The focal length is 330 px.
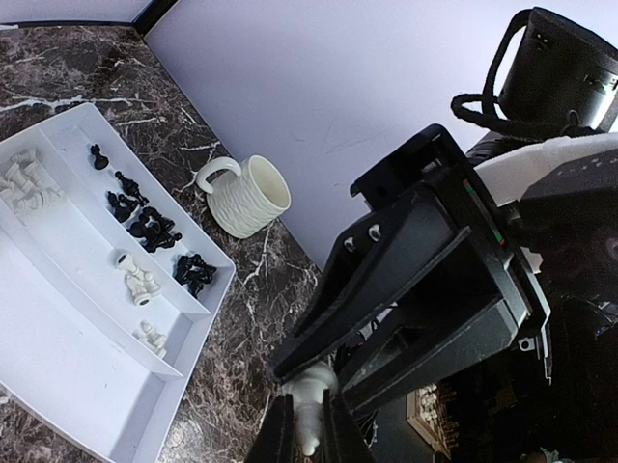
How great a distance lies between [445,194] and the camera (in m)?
0.109

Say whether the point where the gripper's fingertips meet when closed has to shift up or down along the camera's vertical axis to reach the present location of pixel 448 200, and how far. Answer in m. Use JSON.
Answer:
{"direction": "up", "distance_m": 0.066}

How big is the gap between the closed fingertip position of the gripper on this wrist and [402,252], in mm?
58

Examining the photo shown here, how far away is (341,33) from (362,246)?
520 mm

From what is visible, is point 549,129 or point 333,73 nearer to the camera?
point 549,129

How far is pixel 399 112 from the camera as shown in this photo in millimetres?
561

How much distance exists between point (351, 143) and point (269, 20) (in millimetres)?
281

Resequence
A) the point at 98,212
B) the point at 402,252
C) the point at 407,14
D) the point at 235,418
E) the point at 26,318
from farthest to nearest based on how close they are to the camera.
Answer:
the point at 407,14 > the point at 235,418 > the point at 98,212 > the point at 26,318 > the point at 402,252

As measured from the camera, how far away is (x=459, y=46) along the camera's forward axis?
0.481 m

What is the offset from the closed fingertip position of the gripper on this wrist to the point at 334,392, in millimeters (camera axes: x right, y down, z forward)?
(8, -3, 6)

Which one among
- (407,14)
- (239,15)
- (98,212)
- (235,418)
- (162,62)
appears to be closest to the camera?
(98,212)

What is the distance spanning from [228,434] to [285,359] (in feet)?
0.898

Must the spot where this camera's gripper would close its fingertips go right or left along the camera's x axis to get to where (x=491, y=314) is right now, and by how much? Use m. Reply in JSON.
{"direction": "right", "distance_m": 0.067}

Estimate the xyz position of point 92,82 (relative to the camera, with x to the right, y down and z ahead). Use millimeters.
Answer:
(-283, -204, 356)

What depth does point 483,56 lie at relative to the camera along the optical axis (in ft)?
1.567

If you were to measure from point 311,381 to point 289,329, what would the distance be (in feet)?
1.306

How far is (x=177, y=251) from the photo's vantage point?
1.217 ft

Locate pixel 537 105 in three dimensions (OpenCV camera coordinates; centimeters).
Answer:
(11.2, -6.0, 12.2)

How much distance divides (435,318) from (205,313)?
0.856 ft

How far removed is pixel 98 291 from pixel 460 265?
288mm

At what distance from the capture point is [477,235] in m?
0.109

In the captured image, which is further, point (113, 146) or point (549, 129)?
point (113, 146)

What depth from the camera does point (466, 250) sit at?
0.110 metres

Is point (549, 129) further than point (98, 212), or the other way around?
point (98, 212)

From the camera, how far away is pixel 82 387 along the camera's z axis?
0.206 m

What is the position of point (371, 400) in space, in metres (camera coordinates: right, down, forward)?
(0.024, 0.058, 0.102)

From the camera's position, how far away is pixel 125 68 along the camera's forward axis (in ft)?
1.400
